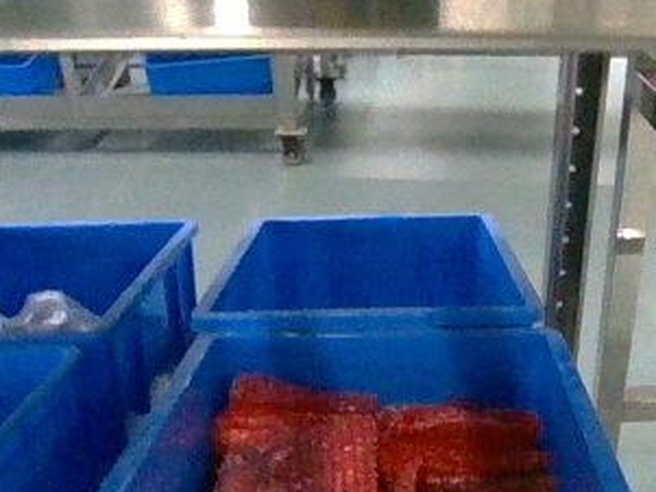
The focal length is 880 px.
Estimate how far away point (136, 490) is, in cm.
58.9
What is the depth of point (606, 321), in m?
1.12
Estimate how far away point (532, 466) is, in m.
0.77
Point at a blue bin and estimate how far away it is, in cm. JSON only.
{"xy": [323, 264], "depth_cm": 128.7}
